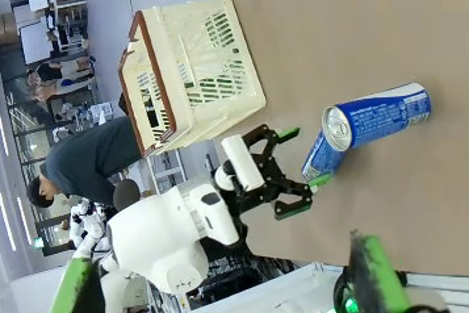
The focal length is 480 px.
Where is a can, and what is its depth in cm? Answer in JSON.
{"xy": [369, 117], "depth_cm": 53.0}
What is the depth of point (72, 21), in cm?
553.1
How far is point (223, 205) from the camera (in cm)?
62.6
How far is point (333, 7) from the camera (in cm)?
68.3
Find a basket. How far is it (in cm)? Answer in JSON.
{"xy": [188, 76], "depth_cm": 91.0}
